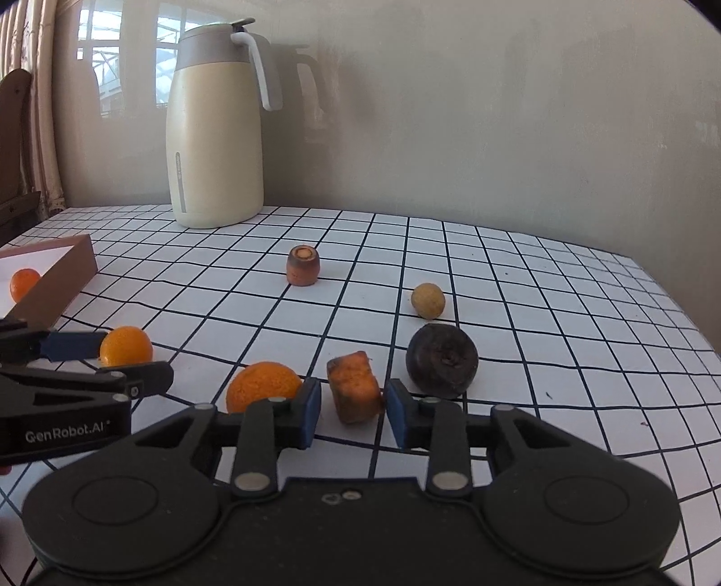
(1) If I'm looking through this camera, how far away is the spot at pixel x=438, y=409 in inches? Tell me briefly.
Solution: About 3.6 inches from the camera.
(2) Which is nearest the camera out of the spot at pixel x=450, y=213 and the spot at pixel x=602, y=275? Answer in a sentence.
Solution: The spot at pixel x=602, y=275 is closer to the camera.
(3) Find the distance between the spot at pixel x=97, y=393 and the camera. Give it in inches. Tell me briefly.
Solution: Depth: 4.0 inches.
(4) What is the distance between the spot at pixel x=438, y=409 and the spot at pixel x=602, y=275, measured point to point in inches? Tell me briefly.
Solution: Best guess: 15.2 inches.
